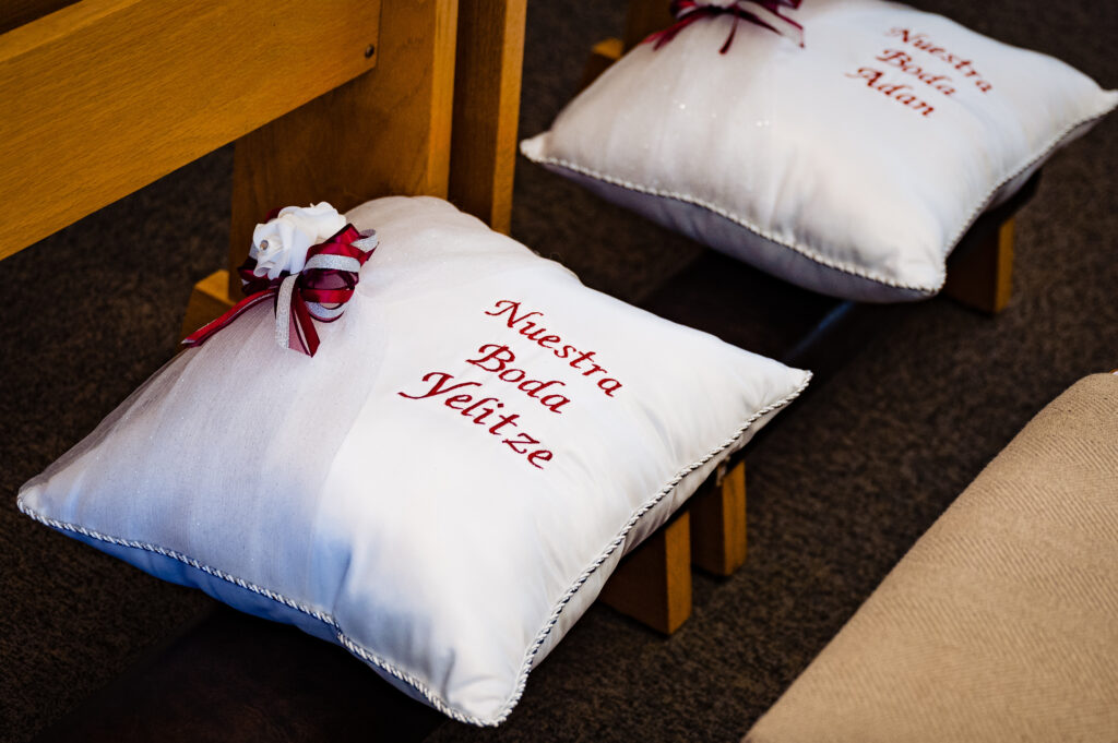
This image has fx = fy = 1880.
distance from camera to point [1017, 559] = 109 cm
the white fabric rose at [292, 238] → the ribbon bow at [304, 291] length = 5 cm
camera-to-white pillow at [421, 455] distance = 105 cm
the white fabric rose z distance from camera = 115 cm
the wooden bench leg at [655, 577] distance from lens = 138 cm
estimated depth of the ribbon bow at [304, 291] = 111 cm
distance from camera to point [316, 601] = 105 cm
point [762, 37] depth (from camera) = 140 cm
